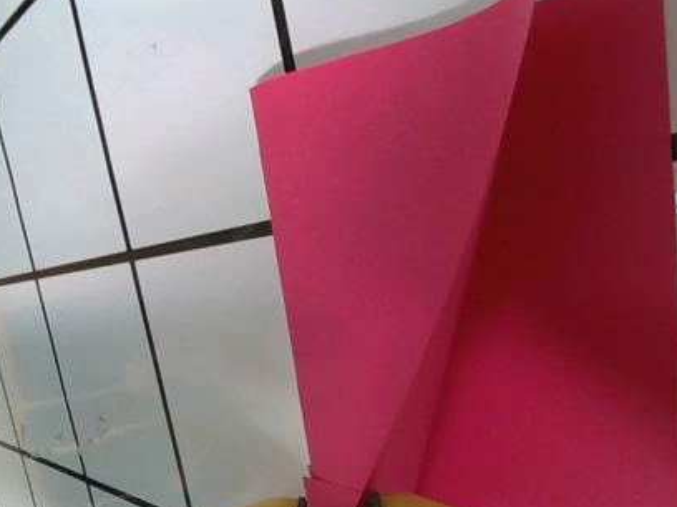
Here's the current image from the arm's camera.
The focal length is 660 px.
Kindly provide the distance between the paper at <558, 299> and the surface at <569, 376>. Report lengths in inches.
Around 0.5 in, point to point.

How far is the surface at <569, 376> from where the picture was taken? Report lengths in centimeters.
Estimated at 11.4 cm.

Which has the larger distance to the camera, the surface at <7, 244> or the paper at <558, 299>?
Looks like the surface at <7, 244>.

